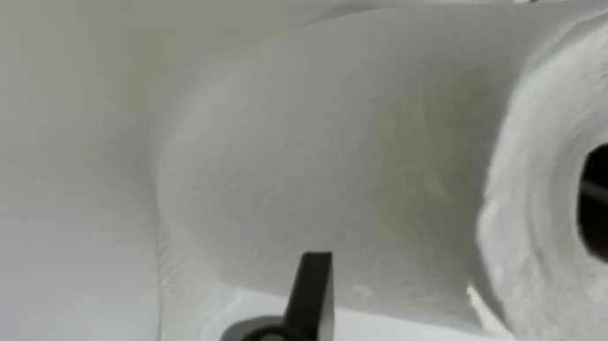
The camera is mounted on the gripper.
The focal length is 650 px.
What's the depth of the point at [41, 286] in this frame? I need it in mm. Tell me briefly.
From the viewpoint of this photo, the point at [41, 286] is 485 mm away.
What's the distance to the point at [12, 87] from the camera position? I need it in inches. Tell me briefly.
The point at [12, 87] has a depth from the camera of 17.9 in.
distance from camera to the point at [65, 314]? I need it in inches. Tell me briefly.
The point at [65, 314] is at a depth of 19.3 in.
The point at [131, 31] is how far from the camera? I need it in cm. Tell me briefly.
The distance from the camera to the point at [131, 31] is 46.2 cm.
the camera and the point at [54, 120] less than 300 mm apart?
no
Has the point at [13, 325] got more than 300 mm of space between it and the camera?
yes
